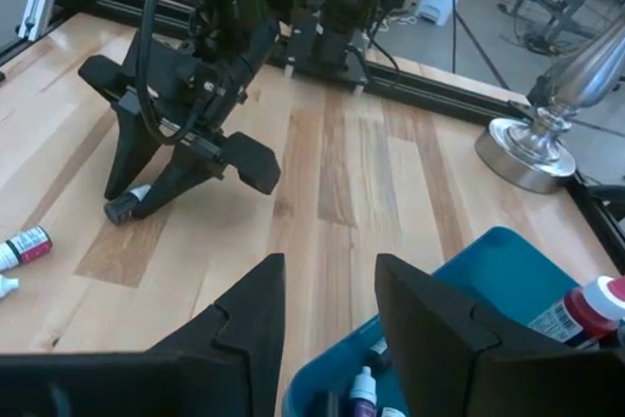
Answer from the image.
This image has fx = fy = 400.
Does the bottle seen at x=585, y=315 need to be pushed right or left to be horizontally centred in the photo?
Left.
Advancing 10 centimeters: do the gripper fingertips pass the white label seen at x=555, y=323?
No.
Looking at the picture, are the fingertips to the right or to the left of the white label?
Left.
